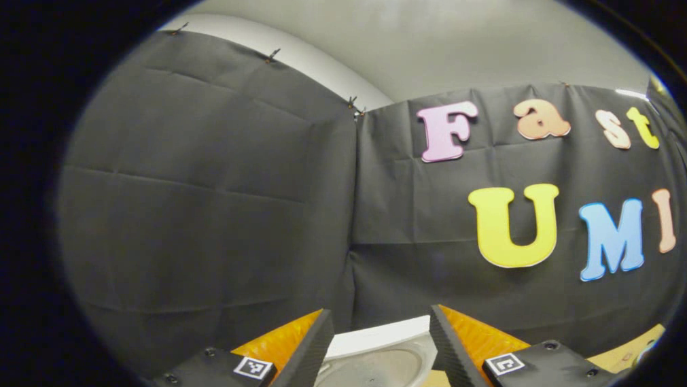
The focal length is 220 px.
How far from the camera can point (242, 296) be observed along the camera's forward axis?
571 mm

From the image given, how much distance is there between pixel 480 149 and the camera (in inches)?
29.68

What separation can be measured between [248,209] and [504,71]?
2.843 m

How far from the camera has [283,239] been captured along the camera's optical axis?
2.459 feet

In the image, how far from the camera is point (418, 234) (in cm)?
80.1

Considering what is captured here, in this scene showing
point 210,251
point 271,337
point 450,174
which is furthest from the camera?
point 450,174

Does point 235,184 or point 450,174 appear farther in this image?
point 450,174

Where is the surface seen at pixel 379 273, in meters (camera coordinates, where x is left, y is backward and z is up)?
(-0.143, -0.837, -0.375)

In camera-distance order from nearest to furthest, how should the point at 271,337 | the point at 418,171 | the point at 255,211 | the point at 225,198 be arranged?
the point at 271,337 → the point at 225,198 → the point at 255,211 → the point at 418,171

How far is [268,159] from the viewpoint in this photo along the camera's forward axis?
2.531ft

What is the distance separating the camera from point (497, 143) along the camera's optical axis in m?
0.707

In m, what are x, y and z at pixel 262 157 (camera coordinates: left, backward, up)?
(0.301, -0.756, 0.154)

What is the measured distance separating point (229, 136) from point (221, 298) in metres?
0.585

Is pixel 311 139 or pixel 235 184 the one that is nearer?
pixel 235 184

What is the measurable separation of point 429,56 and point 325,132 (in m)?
1.987

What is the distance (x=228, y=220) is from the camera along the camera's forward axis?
61.2 centimetres

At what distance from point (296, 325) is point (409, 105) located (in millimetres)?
1256

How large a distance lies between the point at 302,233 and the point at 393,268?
397 millimetres

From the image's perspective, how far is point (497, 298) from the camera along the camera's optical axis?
1.670ft

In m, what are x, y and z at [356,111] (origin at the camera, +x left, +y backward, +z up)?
(-0.067, -1.336, 0.609)

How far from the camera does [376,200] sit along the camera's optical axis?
0.999m

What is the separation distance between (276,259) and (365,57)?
2.633m

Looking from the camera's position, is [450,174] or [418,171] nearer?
[450,174]
